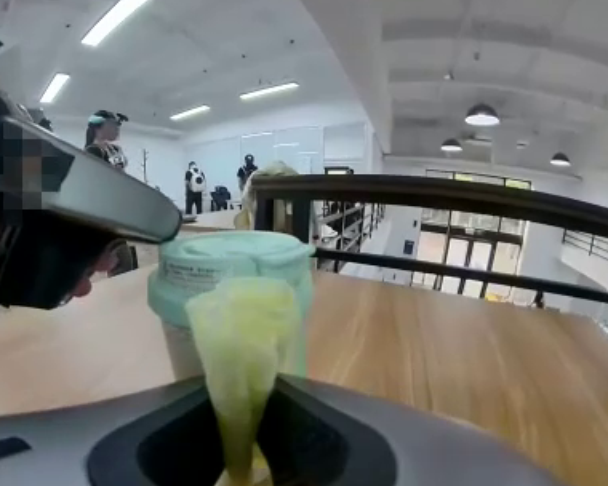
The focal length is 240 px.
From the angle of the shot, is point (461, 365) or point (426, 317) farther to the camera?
point (426, 317)

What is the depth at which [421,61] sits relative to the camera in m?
3.499

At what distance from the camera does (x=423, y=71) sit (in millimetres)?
3735

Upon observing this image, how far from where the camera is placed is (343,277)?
0.592m

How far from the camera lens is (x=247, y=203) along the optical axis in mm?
844

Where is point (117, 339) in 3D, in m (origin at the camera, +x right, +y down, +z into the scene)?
(-0.277, 0.148, 0.277)

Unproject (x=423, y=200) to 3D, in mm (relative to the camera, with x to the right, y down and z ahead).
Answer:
(320, -113, 636)

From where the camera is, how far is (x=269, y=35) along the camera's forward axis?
3230mm

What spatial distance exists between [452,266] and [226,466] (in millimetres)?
740

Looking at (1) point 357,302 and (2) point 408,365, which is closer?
(2) point 408,365

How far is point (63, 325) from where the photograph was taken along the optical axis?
10.73 inches

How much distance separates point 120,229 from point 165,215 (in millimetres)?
26

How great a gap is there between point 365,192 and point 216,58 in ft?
15.483

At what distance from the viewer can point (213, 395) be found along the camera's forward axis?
0.072 metres

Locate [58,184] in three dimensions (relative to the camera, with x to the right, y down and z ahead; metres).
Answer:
(-0.108, -0.029, 0.072)

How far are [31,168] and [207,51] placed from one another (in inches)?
195.64

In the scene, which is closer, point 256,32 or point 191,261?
point 191,261

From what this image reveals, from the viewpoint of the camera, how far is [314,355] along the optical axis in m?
0.292

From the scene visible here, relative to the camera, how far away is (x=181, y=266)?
0.095 metres

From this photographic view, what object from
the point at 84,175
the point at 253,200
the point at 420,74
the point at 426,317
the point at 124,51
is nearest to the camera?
the point at 84,175

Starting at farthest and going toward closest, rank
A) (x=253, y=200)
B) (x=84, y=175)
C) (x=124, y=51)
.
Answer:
(x=124, y=51) → (x=253, y=200) → (x=84, y=175)

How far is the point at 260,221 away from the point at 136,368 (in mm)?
641

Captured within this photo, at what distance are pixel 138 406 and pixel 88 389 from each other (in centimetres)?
25.6
